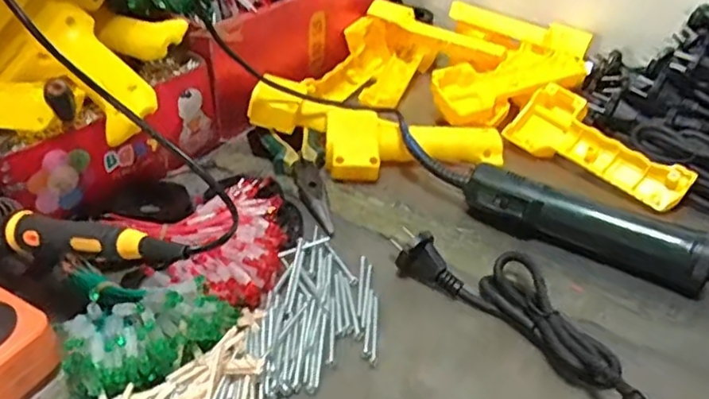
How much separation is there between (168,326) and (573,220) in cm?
30.0

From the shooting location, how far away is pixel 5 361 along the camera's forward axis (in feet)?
1.02

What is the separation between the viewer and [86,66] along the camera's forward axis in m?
0.48

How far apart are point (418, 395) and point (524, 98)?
14.52 inches

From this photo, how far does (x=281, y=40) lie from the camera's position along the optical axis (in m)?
0.62

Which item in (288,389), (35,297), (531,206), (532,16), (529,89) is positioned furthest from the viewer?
(532,16)

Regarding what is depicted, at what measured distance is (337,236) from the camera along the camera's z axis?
487 millimetres

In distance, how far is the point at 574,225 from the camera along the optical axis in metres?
0.47

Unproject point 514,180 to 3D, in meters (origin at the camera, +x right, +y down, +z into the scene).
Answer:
(0.127, -0.015, 0.493)

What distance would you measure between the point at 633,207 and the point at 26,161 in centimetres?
47.9

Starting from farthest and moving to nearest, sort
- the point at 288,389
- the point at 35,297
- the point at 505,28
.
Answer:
1. the point at 505,28
2. the point at 35,297
3. the point at 288,389

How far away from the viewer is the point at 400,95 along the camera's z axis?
666 mm

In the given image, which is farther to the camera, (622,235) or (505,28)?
(505,28)

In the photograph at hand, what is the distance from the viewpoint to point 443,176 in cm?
52.0

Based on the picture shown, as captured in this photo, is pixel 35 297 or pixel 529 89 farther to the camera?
pixel 529 89

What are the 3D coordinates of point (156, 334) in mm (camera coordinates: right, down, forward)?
(-118, 80, 371)

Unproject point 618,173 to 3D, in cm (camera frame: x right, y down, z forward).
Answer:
(23.2, -2.3, 54.7)

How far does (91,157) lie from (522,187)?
1.087ft

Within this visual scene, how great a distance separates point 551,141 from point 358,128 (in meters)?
0.19

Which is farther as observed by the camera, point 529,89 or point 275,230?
point 529,89

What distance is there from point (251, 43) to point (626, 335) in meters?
0.41

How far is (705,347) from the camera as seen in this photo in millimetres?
407

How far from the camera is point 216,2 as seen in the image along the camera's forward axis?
23.14 inches
